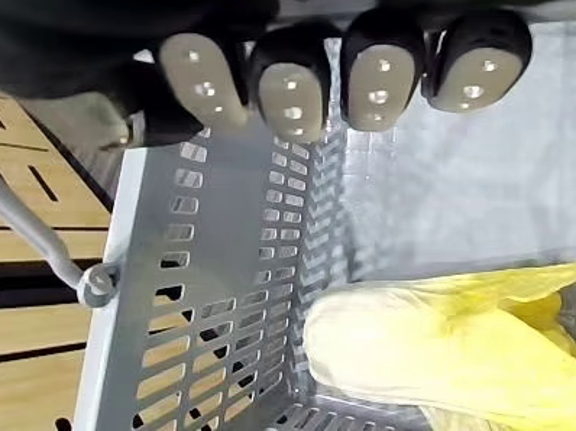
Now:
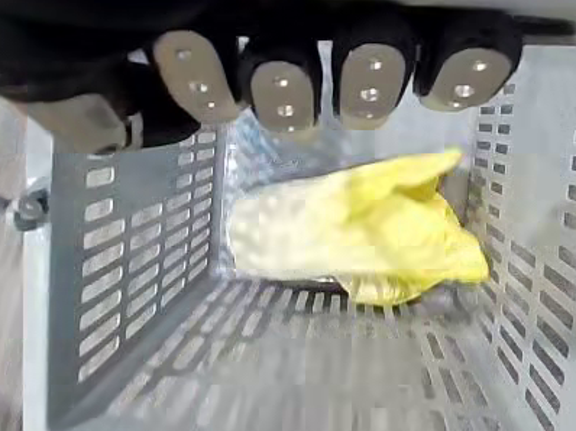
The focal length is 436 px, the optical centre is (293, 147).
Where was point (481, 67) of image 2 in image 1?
on the gripper
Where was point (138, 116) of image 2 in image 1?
on the gripper
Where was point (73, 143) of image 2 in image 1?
on the gripper
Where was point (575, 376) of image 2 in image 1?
out of view
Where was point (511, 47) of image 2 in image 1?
on the gripper
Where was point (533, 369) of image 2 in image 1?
out of view
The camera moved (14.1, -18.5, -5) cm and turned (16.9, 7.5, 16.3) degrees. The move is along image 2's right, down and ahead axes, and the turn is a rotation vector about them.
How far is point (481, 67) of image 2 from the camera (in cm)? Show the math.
Match in image 1: it moves with the camera, so can't triangulate
Depth ≈ 7.7 cm
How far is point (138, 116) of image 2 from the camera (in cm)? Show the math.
Match in image 1: it moves with the camera, so can't triangulate
Depth ≈ 9.1 cm
